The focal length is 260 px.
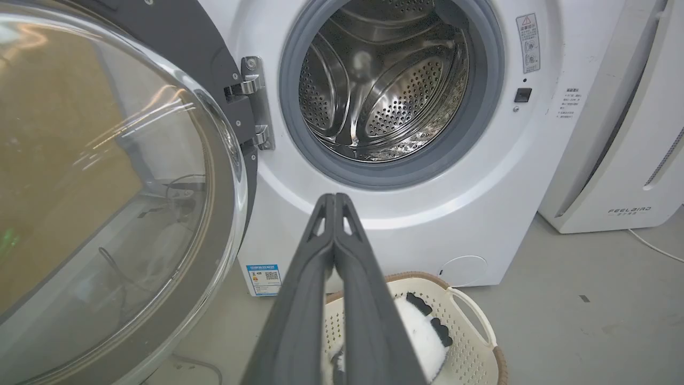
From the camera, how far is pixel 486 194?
467 mm

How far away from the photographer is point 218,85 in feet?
0.973

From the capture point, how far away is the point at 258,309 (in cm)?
62.5

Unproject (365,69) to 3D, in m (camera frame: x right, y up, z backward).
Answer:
(0.076, 0.322, -0.713)

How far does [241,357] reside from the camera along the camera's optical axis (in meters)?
0.535

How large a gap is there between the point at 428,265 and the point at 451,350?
16.3cm

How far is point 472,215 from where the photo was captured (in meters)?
0.493

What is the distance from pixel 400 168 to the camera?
47.8 centimetres

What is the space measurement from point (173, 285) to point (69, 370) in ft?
0.361

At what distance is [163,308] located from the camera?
277 millimetres

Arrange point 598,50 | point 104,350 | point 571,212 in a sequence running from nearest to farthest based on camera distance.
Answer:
point 104,350, point 598,50, point 571,212

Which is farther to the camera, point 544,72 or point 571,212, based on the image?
point 571,212

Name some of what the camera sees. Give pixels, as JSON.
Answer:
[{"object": "door", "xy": [106, 176]}]

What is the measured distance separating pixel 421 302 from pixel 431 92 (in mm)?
520

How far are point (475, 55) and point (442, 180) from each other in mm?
207

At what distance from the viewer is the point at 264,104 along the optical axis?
1.272ft

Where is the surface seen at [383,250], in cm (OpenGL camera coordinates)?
(9.4, -13.1, -53.4)

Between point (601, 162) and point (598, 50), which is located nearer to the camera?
point (598, 50)
